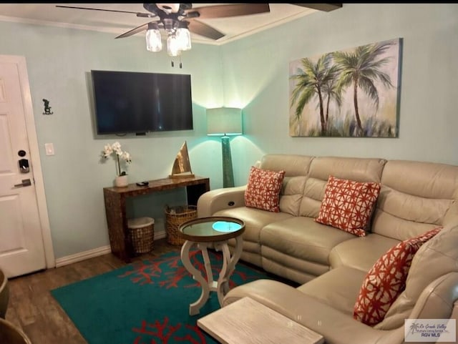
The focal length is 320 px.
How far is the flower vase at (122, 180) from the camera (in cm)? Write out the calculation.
Edge pixels: (114, 181), (128, 181)
Actual size ≈ 14.7 cm
Size in pixels = 128 - 114 = 14 px
Depth = focal length × actual size / size in pixels = 320 × 14.7 / 14 = 336.0 cm
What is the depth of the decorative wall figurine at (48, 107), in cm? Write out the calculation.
Edge pixels: (46, 98), (47, 115)
Actual size ≈ 15.7 cm
Size in pixels = √((47 - 46)² + (115 - 98)²) = 17 px
Depth = focal length × actual size / size in pixels = 320 × 15.7 / 17 = 295.5 cm
